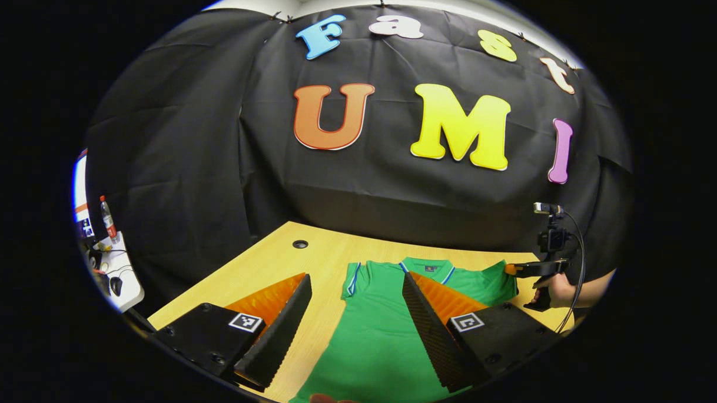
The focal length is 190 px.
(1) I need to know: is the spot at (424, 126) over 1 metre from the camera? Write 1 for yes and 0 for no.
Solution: 0
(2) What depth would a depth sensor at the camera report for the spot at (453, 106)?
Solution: 0.471 metres
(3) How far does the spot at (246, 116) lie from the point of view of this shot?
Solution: 0.613 metres
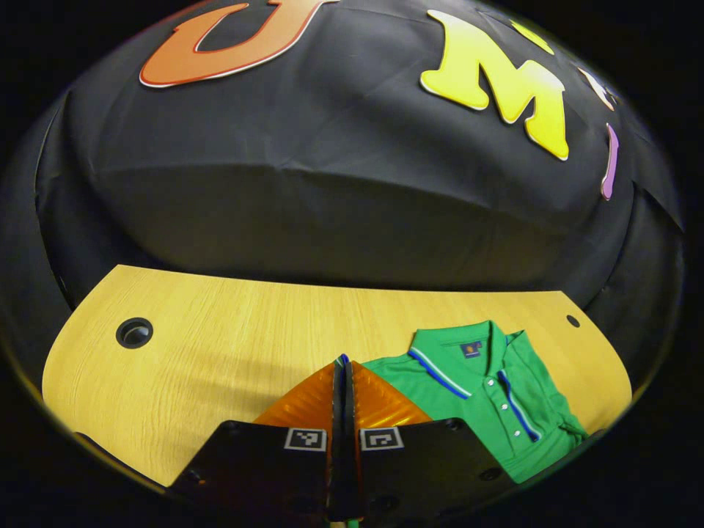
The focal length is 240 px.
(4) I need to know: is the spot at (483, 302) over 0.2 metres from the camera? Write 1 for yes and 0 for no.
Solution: 1
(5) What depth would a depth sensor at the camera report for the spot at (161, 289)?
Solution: 0.246 metres
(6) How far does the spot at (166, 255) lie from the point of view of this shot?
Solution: 0.273 metres
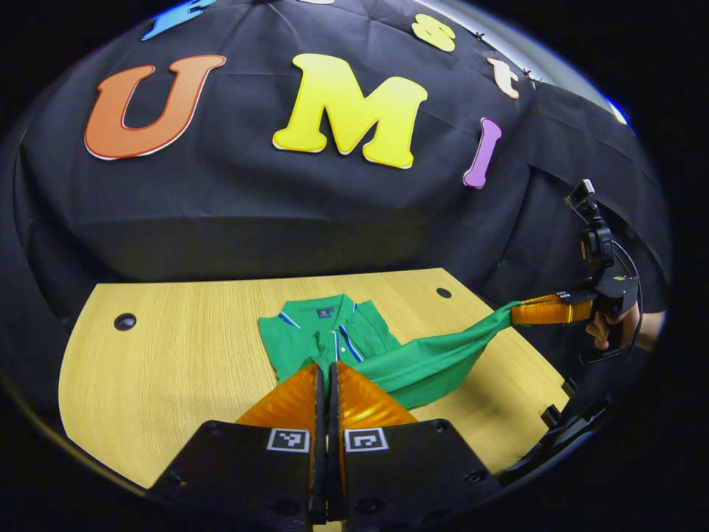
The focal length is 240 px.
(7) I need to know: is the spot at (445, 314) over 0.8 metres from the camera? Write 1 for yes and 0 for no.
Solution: 0
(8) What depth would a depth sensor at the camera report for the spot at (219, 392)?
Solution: 0.251 metres
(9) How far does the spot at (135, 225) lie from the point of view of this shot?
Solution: 0.328 metres
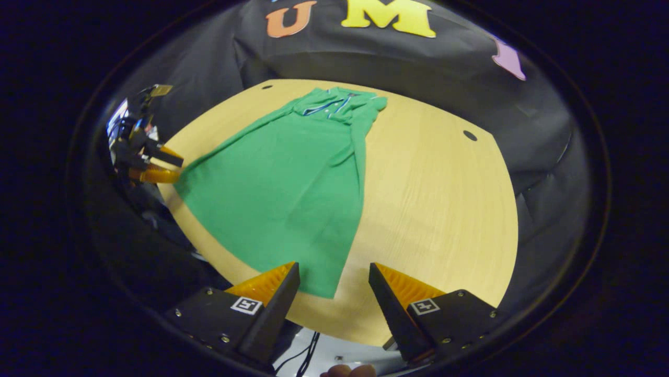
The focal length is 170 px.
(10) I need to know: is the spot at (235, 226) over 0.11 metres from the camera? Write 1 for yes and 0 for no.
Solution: 1
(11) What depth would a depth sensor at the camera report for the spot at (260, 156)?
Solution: 0.290 metres
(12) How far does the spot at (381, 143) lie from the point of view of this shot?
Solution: 0.316 metres
